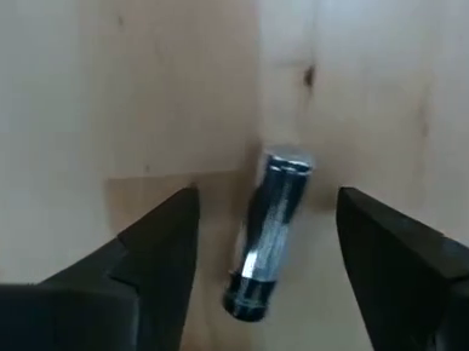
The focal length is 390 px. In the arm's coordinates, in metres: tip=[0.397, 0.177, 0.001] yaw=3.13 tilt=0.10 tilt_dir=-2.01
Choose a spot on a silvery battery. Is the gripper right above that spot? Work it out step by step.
Silvery battery: at (267, 236)
Spot straight below the gripper: (266, 205)
Error right in the image ≈ -0.001 m
Error up in the image ≈ -0.003 m
Image right, in the arm's axes = (cos(yaw), sin(yaw)) = (cos(3.13), sin(3.13)) = (-1.000, 0.012)
Image up, in the arm's axes = (-sin(yaw), cos(yaw)) = (-0.012, -1.000)
Move = error right × image right + error up × image up = -0.001 × (-1.000, 0.012) + (-0.003) × (-0.012, -1.000) = (0.001, 0.003) m
Goal = tip + move = (0.397, 0.177) + (0.001, 0.003) = (0.398, 0.180) m
Distance to move = √(0.001² + 0.003²) = 0.003 m
Lined up (within 0.02 m)? 0.003 < 0.02, so yes
